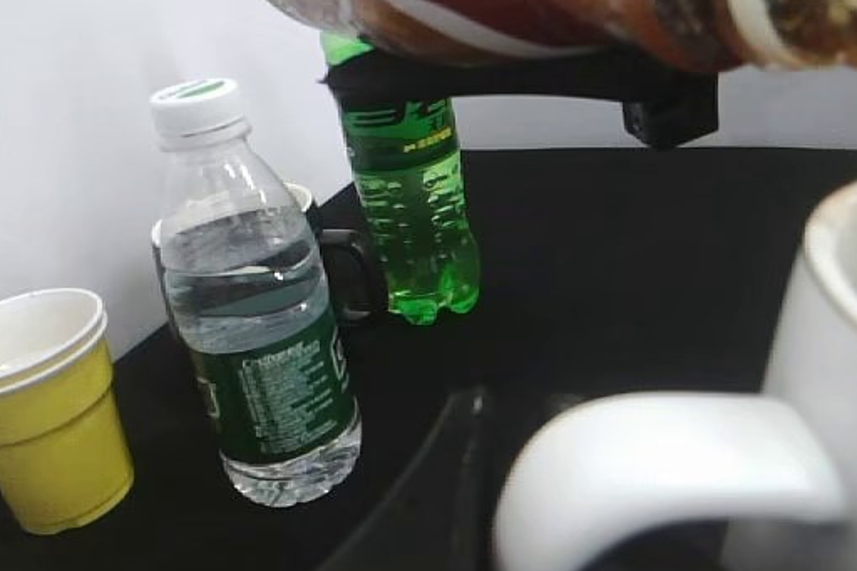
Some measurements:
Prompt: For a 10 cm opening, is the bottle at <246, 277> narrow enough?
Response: Yes.

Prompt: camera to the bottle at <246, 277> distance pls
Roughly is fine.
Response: 31 cm.

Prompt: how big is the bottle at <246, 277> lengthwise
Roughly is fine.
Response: 18 cm.

